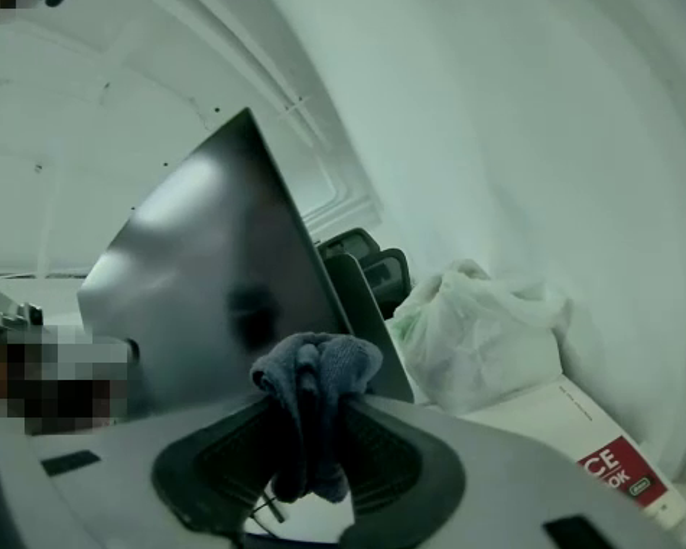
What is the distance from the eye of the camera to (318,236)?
3479mm

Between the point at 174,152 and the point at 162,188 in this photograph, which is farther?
the point at 174,152

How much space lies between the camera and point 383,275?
1053mm

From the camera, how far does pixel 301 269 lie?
0.662ft

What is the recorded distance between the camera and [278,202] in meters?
0.206

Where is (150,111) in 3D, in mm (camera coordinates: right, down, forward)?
(-1979, -1788, 1493)

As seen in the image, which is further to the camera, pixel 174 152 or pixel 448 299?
pixel 174 152

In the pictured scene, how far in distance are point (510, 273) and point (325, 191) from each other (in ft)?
9.725

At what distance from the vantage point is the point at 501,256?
0.360m

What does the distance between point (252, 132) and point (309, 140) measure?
288.6 cm

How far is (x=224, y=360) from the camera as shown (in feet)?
0.694

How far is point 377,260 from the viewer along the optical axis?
1.013m

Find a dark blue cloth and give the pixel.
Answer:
(318,367)

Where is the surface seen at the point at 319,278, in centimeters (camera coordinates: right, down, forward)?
(-2.1, 0.3, 19.9)

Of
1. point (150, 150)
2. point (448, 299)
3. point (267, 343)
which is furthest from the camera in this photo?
point (150, 150)

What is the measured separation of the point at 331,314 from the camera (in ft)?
0.647

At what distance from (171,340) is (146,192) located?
3.745 meters

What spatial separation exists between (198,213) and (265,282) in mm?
123
